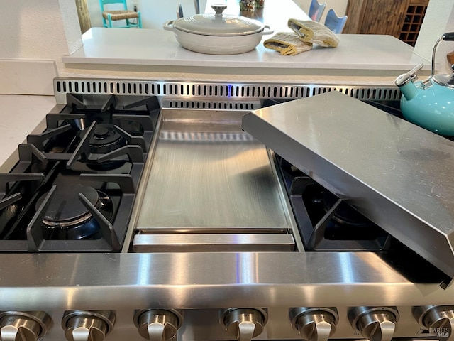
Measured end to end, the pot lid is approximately 0.26 m.
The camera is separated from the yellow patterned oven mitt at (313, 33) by 1.57 m.
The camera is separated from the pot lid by 1.50 m.
